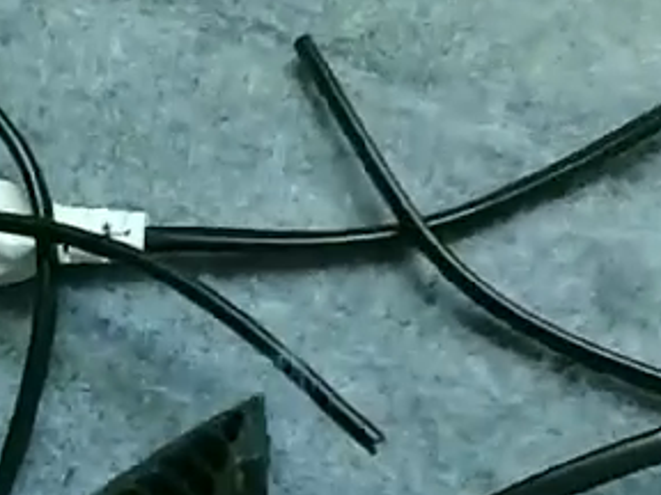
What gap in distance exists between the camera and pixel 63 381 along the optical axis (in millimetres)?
186

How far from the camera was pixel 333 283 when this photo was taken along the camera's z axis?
188 millimetres

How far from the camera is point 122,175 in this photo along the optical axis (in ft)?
0.65

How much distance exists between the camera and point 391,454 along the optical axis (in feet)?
0.58

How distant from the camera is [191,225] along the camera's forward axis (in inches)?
7.63

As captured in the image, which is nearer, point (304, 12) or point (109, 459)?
point (109, 459)

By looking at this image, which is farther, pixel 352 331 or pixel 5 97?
pixel 5 97

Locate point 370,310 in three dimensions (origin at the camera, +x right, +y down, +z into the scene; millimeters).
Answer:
(7, 11, 186)

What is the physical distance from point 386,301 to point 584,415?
0.04 meters

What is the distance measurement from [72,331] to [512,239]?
8.2 cm

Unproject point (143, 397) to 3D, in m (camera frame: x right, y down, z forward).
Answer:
(-0.033, 0.027, 0.184)

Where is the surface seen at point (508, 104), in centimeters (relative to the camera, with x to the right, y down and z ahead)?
(3.4, -2.7, 19.7)

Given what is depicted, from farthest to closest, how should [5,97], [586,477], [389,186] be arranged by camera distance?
[5,97] > [389,186] > [586,477]

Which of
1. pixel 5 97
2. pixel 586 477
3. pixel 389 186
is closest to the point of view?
pixel 586 477

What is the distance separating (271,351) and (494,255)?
0.05 m

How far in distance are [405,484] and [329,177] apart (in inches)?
2.31

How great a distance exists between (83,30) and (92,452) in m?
0.09

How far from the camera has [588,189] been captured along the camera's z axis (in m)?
0.19

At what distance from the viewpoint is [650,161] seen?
191mm

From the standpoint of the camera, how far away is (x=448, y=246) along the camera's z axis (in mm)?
189

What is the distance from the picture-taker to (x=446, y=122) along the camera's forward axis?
0.20m

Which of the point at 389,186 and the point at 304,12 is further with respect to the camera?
the point at 304,12

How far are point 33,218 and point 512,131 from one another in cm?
8.8
